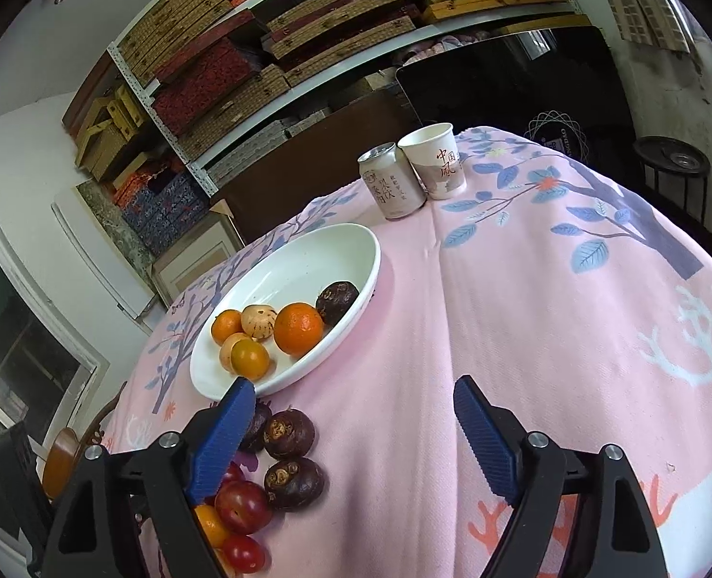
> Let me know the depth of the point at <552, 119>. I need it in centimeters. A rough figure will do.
~79 cm
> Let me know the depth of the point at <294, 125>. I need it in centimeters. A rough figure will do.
~106 cm
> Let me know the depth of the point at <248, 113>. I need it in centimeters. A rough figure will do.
~96 cm
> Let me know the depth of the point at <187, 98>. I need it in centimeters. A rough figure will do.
~83 cm
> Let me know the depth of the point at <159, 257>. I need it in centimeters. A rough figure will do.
~135 cm
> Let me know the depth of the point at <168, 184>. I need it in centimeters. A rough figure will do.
~120 cm
